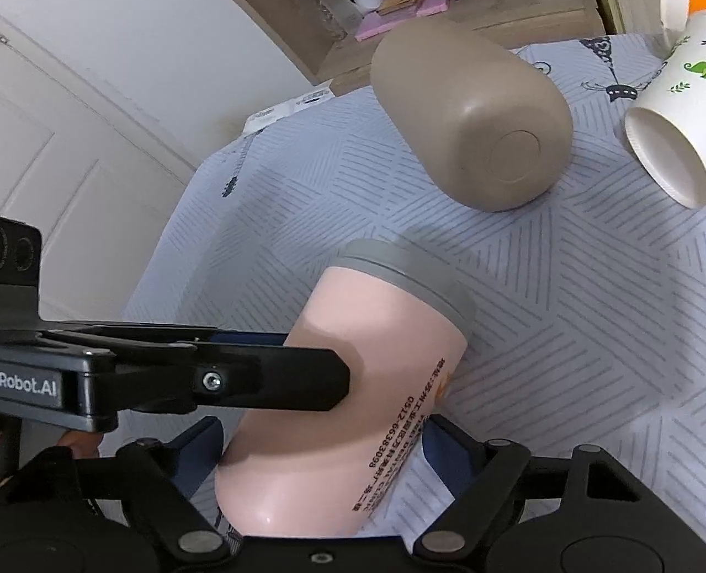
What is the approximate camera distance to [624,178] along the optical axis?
162 mm

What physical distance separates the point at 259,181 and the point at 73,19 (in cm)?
117.7

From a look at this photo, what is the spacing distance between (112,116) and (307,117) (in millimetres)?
1173

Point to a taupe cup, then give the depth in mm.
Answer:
[478, 114], 146 mm

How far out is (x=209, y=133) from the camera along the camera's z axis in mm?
1311

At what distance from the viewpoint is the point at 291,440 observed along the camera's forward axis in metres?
0.116

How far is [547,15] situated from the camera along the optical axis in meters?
0.417

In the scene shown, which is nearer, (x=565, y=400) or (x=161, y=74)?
(x=565, y=400)

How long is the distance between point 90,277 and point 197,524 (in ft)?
4.219

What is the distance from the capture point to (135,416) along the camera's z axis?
0.894 ft

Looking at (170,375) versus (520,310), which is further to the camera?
(520,310)

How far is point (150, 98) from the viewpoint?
1155 millimetres

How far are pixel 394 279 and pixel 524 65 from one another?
4.31 inches

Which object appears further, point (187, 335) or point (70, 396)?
point (187, 335)

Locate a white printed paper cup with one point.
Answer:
(685, 114)

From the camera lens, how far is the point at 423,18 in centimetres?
19.3

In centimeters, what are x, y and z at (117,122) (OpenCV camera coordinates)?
(-78.1, -58.5, 115.6)

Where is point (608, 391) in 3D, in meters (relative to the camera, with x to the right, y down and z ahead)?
(0.094, 0.035, 0.126)

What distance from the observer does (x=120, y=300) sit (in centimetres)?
115.9
